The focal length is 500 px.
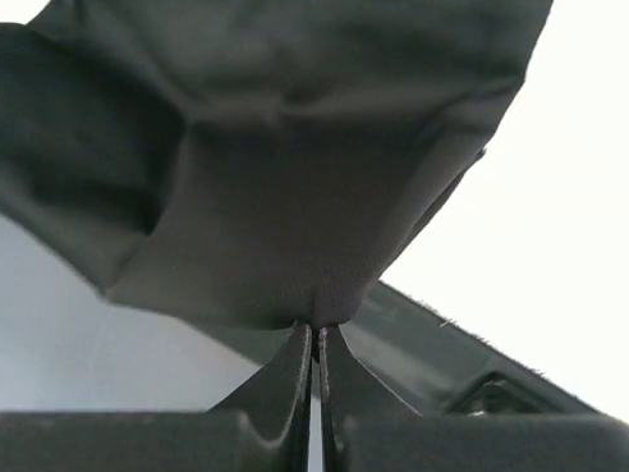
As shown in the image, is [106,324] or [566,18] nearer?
[566,18]

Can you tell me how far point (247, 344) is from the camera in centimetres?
36.4

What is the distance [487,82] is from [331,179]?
0.080 meters

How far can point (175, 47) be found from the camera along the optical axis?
24.6 cm

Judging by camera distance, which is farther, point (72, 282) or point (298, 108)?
point (72, 282)

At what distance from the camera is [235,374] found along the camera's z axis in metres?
0.384

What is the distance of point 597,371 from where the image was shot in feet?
0.972

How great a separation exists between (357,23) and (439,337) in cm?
19.1

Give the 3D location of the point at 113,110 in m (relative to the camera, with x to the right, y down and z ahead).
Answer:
(-0.094, -0.058, 0.237)

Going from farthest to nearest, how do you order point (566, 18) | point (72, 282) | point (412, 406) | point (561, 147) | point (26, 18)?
1. point (72, 282)
2. point (412, 406)
3. point (26, 18)
4. point (561, 147)
5. point (566, 18)

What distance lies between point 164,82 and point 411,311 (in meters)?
0.191

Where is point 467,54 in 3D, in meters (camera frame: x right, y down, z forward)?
(0.065, -0.077, 0.214)

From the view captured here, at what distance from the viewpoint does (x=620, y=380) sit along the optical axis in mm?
295

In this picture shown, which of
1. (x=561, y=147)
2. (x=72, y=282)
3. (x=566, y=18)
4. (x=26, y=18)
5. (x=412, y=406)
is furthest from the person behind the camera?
(x=72, y=282)

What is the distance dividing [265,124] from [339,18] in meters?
0.057

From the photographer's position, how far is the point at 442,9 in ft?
0.696

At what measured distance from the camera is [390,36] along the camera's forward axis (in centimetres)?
21.9

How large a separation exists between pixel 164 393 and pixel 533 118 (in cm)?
35.1

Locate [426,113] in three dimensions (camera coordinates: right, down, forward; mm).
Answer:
(49, -54, 223)

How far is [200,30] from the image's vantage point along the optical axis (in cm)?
24.1

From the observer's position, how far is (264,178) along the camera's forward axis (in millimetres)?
238

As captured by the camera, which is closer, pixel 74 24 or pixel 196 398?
pixel 74 24

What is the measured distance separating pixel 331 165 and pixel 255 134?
4.1 centimetres
